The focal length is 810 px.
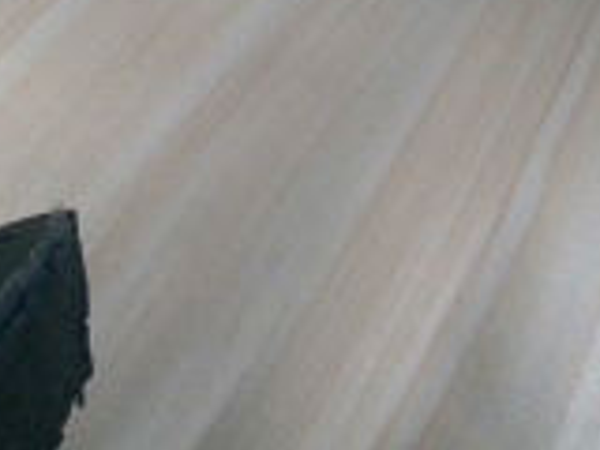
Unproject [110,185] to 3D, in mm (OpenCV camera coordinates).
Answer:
(-36, -8, 155)

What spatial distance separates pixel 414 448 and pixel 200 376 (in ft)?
0.123

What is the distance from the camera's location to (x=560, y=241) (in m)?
0.152

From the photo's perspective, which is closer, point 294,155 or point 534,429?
point 534,429

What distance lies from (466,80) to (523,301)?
1.95 inches

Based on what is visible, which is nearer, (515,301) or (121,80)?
(515,301)

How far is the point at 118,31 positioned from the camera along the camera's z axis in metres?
0.173

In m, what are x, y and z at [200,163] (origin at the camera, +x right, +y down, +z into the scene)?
(-0.019, -0.012, 0.158)

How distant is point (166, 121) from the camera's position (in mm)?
163

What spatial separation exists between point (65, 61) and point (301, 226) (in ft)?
0.206

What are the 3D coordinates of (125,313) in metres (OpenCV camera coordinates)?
(-0.031, 0.016, 0.143)

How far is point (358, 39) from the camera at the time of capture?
6.84 inches

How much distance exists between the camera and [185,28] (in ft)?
0.571

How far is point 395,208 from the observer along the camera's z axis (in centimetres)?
15.5

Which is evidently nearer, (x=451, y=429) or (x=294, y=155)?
(x=451, y=429)

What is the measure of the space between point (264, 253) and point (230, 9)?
6.0 cm

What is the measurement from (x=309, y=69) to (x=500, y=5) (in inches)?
1.82

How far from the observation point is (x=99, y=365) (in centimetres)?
13.9

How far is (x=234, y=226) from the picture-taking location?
152 mm

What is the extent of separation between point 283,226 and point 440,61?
0.169 ft

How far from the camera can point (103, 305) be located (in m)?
0.144
